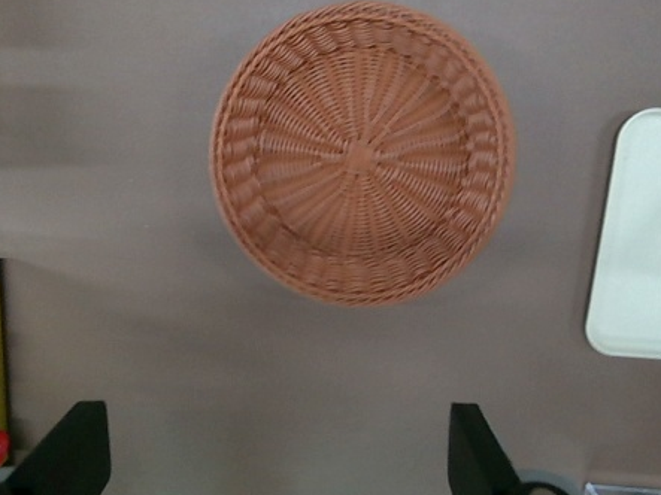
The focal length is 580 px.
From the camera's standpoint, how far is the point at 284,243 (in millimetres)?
612

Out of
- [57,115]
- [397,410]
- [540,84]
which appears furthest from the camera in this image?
[397,410]

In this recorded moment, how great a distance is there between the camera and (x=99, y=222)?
645 millimetres

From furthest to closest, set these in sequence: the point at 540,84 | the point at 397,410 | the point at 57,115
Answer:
the point at 397,410
the point at 57,115
the point at 540,84

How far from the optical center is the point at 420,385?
0.669 m

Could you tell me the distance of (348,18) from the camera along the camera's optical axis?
0.523 m

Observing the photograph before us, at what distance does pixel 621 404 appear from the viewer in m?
0.660

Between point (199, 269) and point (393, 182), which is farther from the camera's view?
point (199, 269)

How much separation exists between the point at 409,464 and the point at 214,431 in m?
0.236

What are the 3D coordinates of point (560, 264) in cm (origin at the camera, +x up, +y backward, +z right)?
(-1.8, -62.5, 24.8)

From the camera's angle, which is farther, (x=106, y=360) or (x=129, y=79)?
(x=106, y=360)

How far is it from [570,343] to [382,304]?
0.742 feet

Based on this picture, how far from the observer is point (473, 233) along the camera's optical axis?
1.871 feet

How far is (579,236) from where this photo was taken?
0.616 m

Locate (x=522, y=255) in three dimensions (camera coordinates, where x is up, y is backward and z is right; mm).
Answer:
(-8, -625, 207)

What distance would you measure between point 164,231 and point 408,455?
384 millimetres

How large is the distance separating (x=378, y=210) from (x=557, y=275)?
208 millimetres

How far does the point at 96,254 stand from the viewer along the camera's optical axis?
654 mm

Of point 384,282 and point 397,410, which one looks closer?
point 384,282

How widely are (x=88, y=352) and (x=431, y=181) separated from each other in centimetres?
44.4

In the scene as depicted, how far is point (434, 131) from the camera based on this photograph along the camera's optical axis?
584mm

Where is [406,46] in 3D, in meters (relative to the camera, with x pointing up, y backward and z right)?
(0.194, -0.553, 0.074)

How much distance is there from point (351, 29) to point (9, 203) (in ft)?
1.396
